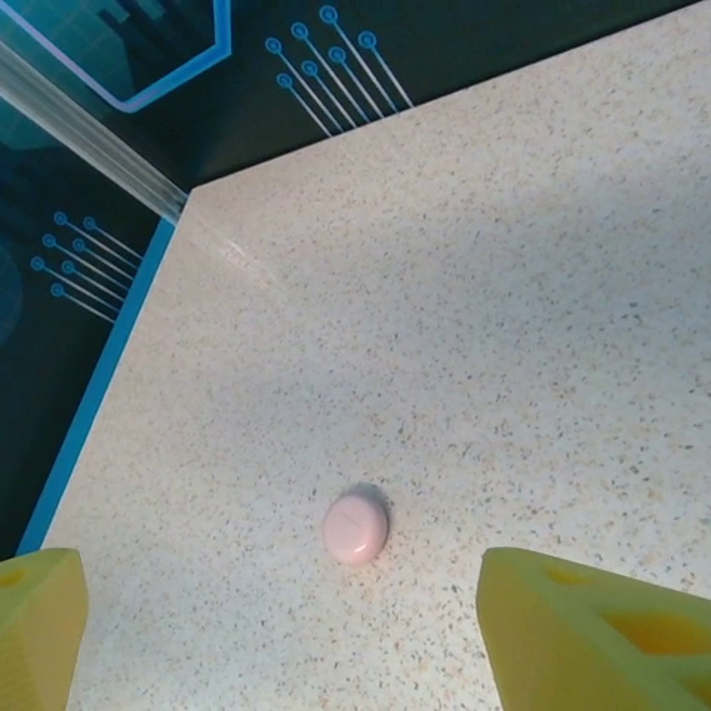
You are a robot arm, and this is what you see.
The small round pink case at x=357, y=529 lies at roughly 393 millimetres from the camera.
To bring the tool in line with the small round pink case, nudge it right.
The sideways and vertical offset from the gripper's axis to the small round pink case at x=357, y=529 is 56 millimetres right and 204 millimetres down.
